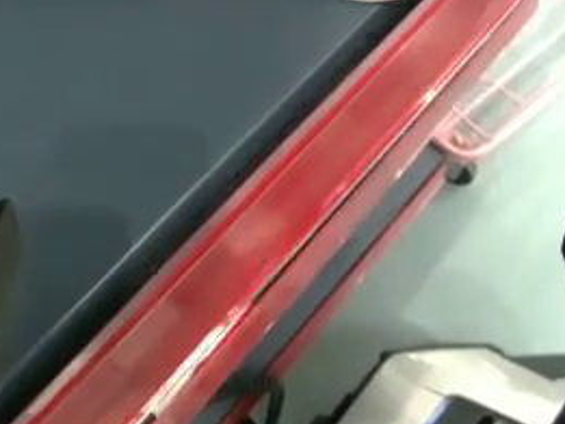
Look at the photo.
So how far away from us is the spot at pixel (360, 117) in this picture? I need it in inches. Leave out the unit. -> 9.8
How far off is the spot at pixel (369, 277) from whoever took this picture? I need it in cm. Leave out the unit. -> 121.4
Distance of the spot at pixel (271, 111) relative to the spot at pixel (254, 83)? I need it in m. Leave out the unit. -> 0.011
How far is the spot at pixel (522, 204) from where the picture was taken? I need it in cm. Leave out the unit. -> 132.8
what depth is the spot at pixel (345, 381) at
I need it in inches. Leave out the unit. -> 44.7
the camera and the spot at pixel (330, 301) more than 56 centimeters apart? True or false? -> true
